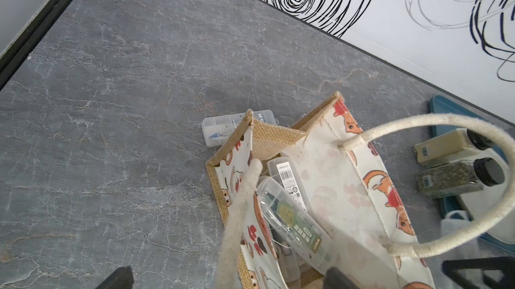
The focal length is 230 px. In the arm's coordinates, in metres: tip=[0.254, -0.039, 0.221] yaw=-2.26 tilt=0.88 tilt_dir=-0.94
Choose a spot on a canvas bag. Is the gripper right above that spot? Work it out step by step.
Canvas bag: pixel (342, 188)
Spot straight below the gripper: (179, 254)
Gap right in the picture ≈ 0.191 m
Gap up in the picture ≈ 0.072 m
Picture right, in the arm's axes = (cos(yaw), sin(yaw)) = (cos(-2.26), sin(-2.26)) = (-0.636, -0.772)
Picture up, in the arm's axes = (-sin(yaw), cos(yaw)) = (0.772, -0.636)
Move = gap right · picture right + gap up · picture up = 0.191 · (-0.636, -0.772) + 0.072 · (0.772, -0.636) = (-0.066, -0.193) m
Target = tip + move = (0.254, -0.039) + (-0.066, -0.193) = (0.188, -0.232) m
Distance to move = √((-0.066)² + (-0.193)²) = 0.204 m
Lined up (within 0.02 m)? 0.204 ≥ 0.02, so no
